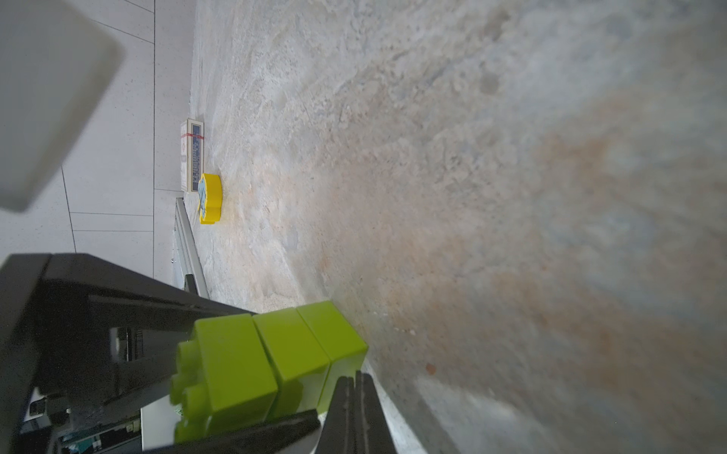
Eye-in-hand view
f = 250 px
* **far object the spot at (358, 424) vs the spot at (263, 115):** spot at (263, 115)
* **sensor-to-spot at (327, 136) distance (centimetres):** 12.8
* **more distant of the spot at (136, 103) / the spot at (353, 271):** spot at (136, 103)
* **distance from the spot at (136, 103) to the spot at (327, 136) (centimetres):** 50.7
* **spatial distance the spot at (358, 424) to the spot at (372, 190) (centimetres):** 7.5
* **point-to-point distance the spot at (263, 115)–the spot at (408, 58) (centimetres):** 13.6
